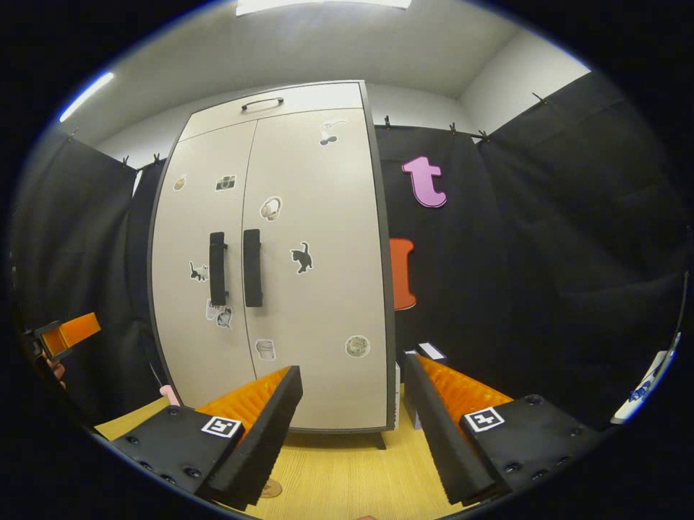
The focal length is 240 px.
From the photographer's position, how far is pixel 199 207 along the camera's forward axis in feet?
1.31

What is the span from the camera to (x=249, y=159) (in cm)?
40.5

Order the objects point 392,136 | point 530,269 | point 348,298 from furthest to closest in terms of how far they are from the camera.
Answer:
point 392,136, point 530,269, point 348,298

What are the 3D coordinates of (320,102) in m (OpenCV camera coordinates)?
(-0.063, -0.432, 0.434)

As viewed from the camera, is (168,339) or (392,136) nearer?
(168,339)

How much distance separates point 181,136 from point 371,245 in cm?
61.7

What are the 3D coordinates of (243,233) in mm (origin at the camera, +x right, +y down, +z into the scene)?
(-173, -51, 360)

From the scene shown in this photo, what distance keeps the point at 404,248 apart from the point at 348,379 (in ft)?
2.26

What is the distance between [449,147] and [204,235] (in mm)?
1210

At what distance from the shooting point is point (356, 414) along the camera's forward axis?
36.1cm

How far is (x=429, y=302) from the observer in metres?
0.92

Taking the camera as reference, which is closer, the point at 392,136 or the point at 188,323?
the point at 188,323

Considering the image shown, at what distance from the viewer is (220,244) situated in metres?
0.37

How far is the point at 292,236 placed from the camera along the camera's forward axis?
0.38 m

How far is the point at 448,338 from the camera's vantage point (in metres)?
0.91

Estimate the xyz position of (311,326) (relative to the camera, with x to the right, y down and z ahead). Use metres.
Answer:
(-0.060, 0.126, 0.370)

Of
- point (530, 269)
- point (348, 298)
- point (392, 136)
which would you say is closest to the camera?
point (348, 298)

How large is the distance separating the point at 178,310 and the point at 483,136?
1666 millimetres

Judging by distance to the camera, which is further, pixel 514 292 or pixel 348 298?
pixel 514 292

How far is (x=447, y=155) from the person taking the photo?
1.01 metres

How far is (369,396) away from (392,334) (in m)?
0.15

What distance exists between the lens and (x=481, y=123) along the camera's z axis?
166.7 centimetres

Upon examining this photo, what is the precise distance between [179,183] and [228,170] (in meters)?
0.14
